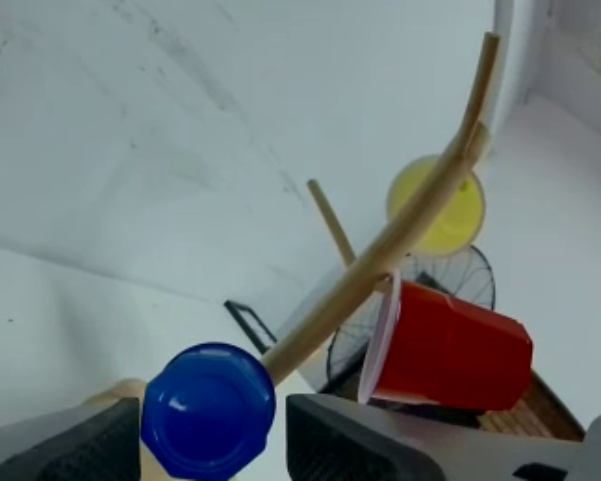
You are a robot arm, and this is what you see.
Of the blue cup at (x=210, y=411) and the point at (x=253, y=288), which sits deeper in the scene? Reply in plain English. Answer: Of the two, the blue cup at (x=210, y=411) and the point at (x=253, y=288), the farther is the point at (x=253, y=288).
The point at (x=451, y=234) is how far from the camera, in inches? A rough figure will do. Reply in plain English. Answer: Along the camera's viewing axis, the point at (x=451, y=234) is 8 inches out.
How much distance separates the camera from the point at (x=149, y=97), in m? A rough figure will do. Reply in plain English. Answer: Looking through the camera, the point at (x=149, y=97) is about 0.25 meters away.
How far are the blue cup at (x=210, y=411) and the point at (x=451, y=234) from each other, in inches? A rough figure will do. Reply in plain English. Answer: Taking depth into account, the blue cup at (x=210, y=411) and the point at (x=451, y=234) are 8 inches apart.
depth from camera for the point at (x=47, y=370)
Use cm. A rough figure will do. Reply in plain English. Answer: The depth of the point at (x=47, y=370) is 14 centimeters.
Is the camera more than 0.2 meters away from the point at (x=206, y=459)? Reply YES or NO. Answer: NO.
